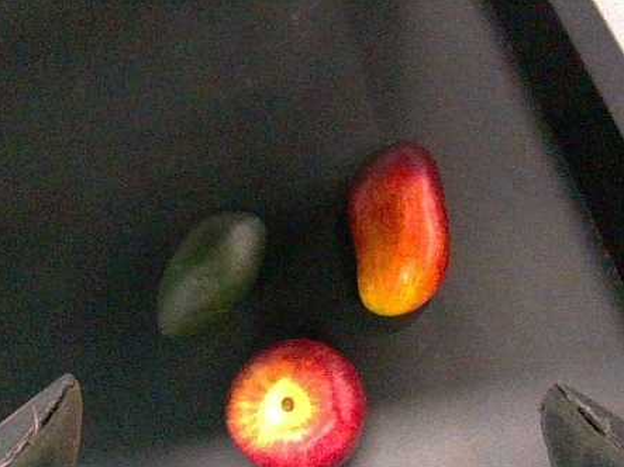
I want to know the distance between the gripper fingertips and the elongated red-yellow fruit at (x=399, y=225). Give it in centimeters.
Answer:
27 cm, roughly.
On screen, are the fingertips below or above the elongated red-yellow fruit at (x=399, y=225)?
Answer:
The fingertips appear below the elongated red-yellow fruit at (x=399, y=225) in the frame.
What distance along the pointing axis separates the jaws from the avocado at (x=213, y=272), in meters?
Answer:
Around 0.24 m forward.
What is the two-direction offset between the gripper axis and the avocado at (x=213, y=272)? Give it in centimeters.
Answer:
The sideways and vertical offset from the gripper's axis to the avocado at (x=213, y=272) is 4 cm to the left and 11 cm down.
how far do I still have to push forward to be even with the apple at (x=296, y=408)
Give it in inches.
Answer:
The apple at (x=296, y=408) is 6 in ahead.
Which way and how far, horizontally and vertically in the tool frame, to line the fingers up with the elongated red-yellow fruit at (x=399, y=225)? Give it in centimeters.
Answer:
Go 8 cm to the right and 8 cm down.
